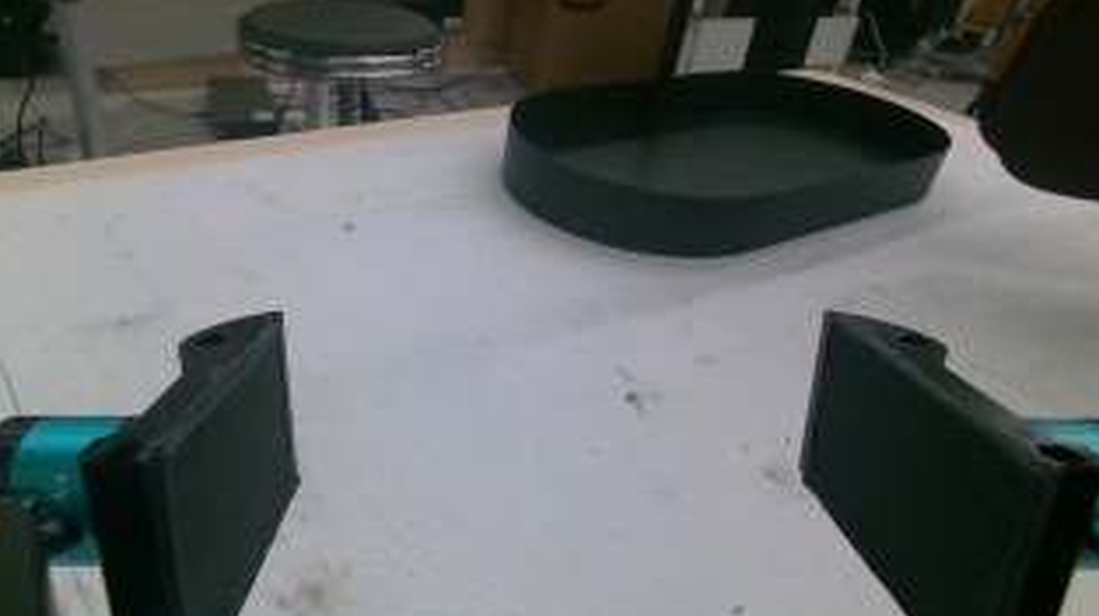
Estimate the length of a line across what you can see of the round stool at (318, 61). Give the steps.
Actual size ≈ 27.8 cm
Edge pixels: (250, 61), (442, 61)
Apparent size = 442 − 250 = 192 px
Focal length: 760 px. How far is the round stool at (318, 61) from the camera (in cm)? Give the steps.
Distance from the camera = focal length × actual size / apparent size = 760 × 27.8 / 192 = 110.0 cm
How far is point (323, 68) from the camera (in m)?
1.06
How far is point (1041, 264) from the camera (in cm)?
38.3
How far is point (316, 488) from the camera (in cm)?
21.0
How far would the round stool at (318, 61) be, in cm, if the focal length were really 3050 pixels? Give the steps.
Distance from the camera = focal length × actual size / apparent size = 3050 × 27.8 / 192 = 441.6 cm
